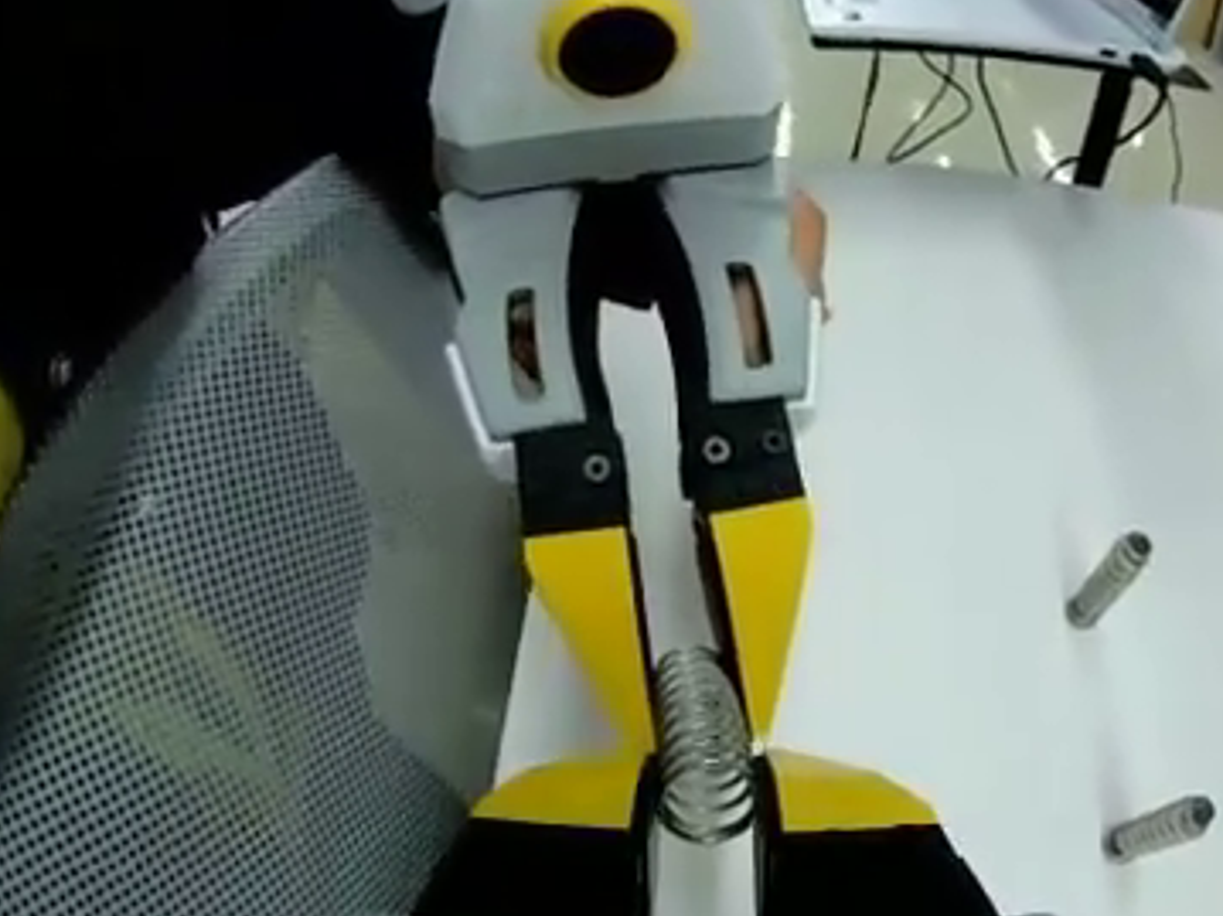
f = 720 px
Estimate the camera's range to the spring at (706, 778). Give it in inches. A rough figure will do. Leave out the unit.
5
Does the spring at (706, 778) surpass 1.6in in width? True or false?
false
